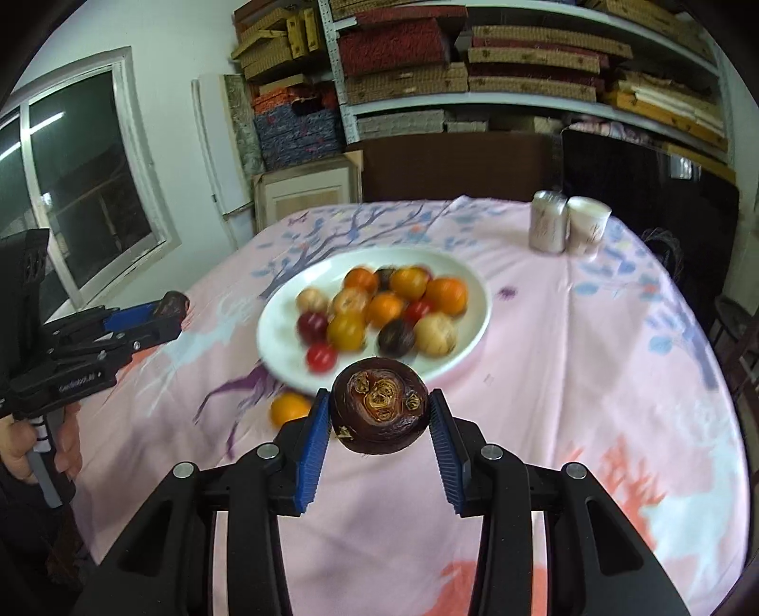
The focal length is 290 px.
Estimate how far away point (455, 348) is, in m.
0.26
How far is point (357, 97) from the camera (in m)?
1.00
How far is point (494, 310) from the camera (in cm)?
32.3
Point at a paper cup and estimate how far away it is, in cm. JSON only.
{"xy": [588, 214], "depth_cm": 32.4}
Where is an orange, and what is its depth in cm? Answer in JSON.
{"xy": [385, 306], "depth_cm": 29.7}
